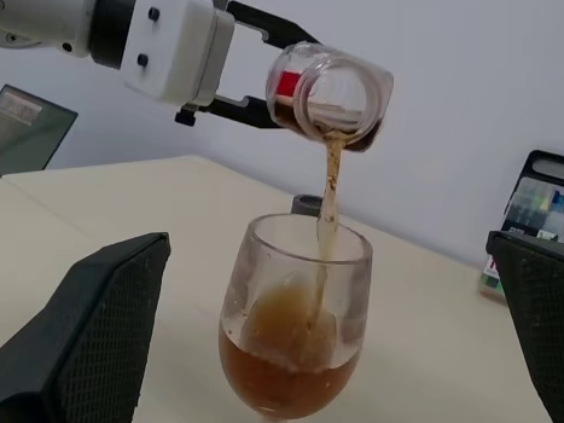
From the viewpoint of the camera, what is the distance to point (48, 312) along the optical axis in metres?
0.067

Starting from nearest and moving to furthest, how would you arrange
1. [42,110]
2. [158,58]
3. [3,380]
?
[3,380]
[158,58]
[42,110]

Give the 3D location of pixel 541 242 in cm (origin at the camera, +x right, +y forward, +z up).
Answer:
(5.0, 9.0, -0.6)

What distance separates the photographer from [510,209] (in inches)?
22.63

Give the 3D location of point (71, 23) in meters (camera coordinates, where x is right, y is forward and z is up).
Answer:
(-0.101, 0.226, 0.091)

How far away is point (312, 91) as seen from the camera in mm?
211

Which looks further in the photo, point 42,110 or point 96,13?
point 42,110

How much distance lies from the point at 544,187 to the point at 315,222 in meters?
0.445

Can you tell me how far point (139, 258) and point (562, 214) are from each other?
583 mm

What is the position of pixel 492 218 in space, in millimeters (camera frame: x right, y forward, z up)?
(280, 632, -9)

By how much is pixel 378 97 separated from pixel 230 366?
137mm

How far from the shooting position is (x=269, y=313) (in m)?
0.200

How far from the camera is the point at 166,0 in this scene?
189mm

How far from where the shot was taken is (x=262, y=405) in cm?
20.8

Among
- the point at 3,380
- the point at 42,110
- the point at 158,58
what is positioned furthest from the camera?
the point at 42,110

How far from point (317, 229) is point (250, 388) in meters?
0.081

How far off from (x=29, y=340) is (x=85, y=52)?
211 millimetres

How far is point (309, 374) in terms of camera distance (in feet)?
0.652

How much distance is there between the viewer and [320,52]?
0.213m

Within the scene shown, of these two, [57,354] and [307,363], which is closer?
[57,354]

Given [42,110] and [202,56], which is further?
[42,110]

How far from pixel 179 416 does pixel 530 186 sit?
49.1cm

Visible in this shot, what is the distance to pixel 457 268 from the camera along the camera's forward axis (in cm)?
63.3
